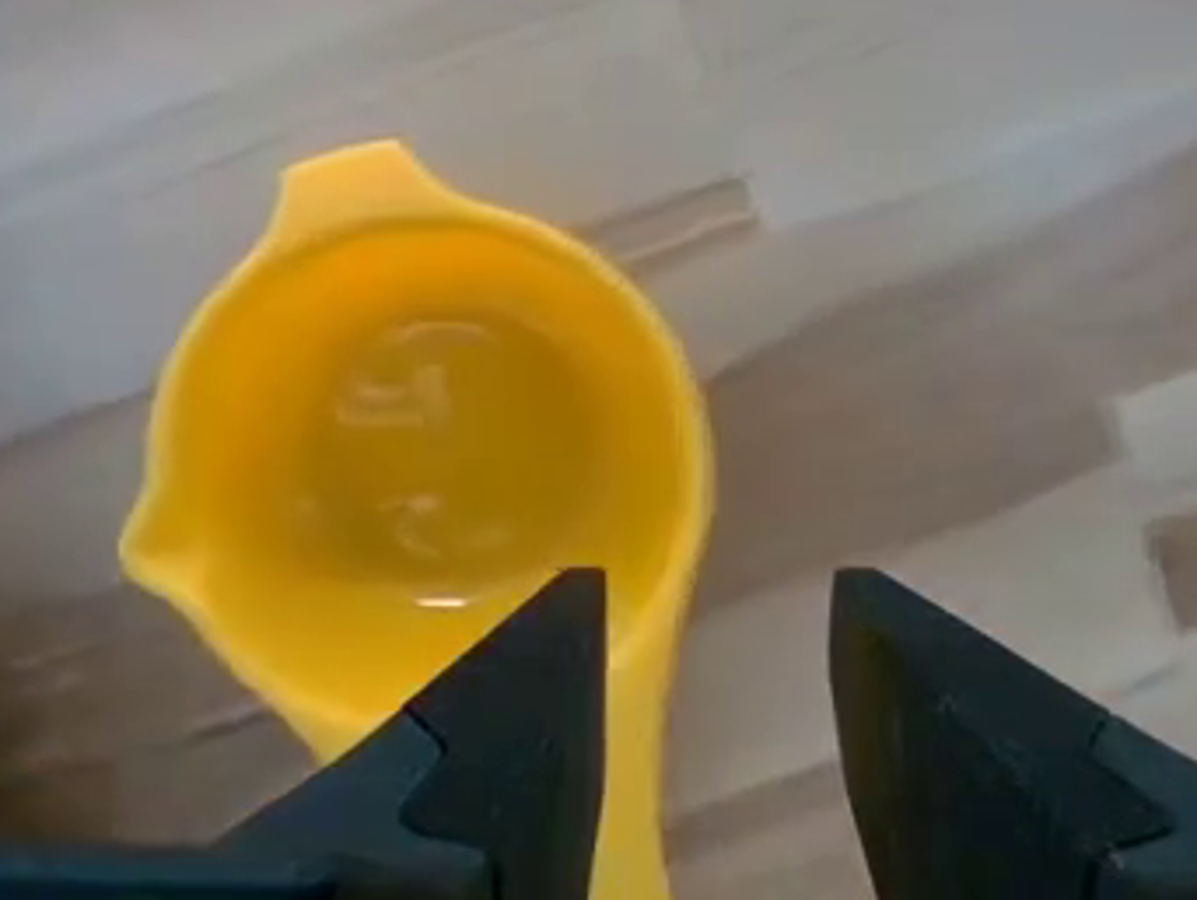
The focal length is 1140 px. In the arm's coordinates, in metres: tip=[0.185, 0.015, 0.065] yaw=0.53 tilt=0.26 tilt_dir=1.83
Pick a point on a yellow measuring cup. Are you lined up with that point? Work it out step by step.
Yellow measuring cup: at (432, 421)
Going straight down, the gripper lands at: (682, 534)
Offset right in the image ≈ -0.036 m
Offset up in the image ≈ 0.013 m
Image right, in the arm's axes = (cos(yaw), sin(yaw)) = (cos(0.53), sin(0.53)) = (0.863, 0.506)
Image up, in the arm's axes = (-sin(yaw), cos(yaw)) = (-0.506, 0.863)
Move = offset right · image right + offset up · image up = -0.036 · (0.863, 0.506) + 0.013 · (-0.506, 0.863) = (-0.038, -0.007) m
New position = tip + move = (0.185, 0.015) + (-0.038, -0.007) = (0.147, 0.008) m
Distance to move = √((-0.038)² + (-0.007)²) = 0.039 m
Lined up (within 0.02 m)? 0.039 ≥ 0.02, so no
